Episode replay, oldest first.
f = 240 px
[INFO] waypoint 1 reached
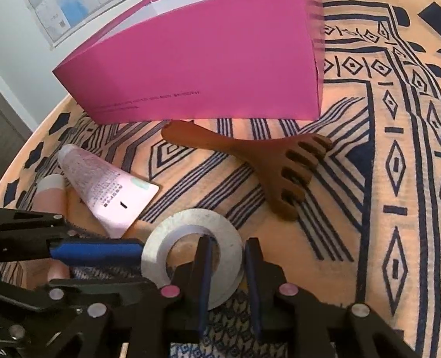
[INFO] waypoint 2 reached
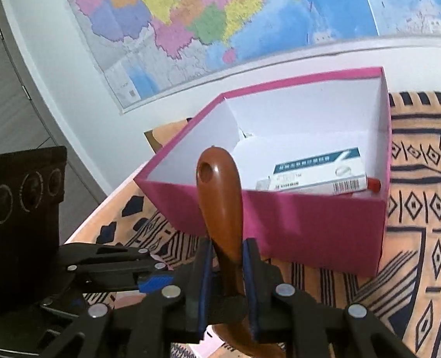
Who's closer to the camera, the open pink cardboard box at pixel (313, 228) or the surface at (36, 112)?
The open pink cardboard box at pixel (313, 228)
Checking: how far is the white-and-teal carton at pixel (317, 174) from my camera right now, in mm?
~261 mm
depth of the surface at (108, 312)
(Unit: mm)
~64 mm
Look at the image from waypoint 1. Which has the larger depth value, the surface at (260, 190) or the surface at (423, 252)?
The surface at (260, 190)
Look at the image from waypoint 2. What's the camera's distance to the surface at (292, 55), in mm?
~352 mm
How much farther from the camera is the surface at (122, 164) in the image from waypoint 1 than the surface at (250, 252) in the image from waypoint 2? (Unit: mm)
118 mm
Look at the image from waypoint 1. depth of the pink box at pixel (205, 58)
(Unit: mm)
~158 mm
